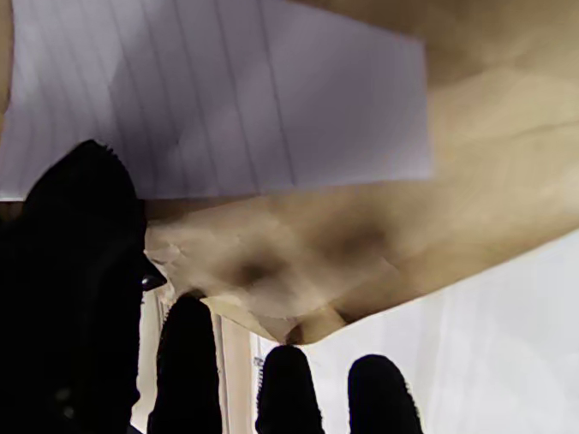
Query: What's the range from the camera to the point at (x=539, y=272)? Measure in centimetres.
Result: 45.1 centimetres
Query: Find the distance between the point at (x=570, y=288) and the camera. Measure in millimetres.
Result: 443 millimetres
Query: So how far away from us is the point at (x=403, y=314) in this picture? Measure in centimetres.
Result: 53.2 centimetres
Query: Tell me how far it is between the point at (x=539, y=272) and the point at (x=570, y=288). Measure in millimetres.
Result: 24 millimetres
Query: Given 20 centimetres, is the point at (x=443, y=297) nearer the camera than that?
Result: No
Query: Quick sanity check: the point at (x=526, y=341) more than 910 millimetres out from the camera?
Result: No
